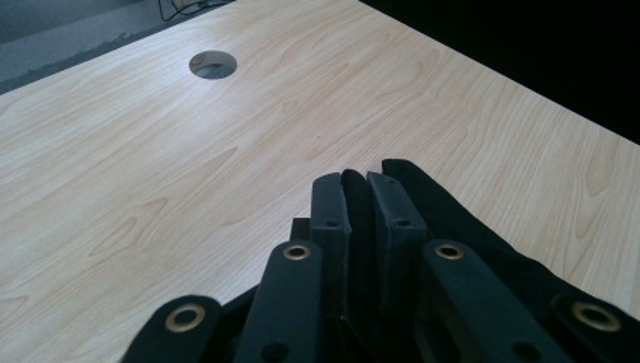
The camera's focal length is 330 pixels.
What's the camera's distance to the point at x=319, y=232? 81mm
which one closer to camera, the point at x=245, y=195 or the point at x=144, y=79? the point at x=245, y=195
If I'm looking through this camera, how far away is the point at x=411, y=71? 388mm
